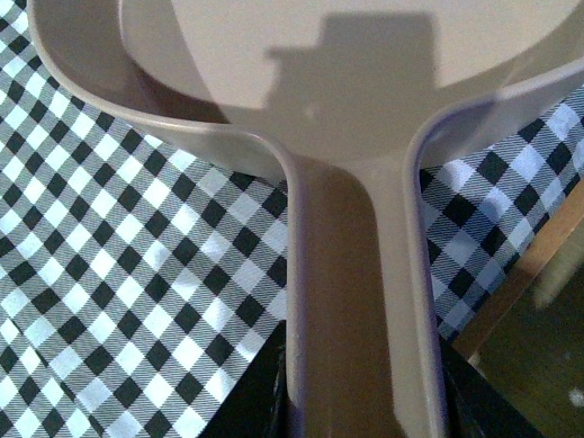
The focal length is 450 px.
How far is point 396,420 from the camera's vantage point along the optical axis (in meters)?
0.085

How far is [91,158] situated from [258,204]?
9.4 centimetres

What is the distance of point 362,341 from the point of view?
94 mm

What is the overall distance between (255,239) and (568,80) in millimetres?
122

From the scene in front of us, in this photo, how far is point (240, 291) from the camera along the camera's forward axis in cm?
18.1

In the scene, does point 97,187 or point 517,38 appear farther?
point 97,187

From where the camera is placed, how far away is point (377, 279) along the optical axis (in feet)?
0.328

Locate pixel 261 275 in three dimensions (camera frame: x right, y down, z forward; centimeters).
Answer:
(-1.2, 2.3, 17.9)

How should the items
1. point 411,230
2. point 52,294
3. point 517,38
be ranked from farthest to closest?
1. point 52,294
2. point 517,38
3. point 411,230

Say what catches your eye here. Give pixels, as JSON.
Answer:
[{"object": "dustpan handle", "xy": [355, 304]}]

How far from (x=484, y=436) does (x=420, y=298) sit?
25 mm

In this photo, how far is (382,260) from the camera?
10.2cm

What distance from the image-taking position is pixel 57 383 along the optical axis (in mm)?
196

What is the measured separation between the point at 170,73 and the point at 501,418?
17.4 centimetres

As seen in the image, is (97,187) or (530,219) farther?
(97,187)

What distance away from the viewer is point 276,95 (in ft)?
0.588

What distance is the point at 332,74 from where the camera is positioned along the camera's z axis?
0.583ft

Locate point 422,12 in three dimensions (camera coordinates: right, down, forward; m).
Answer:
(0.051, -0.081, 0.177)
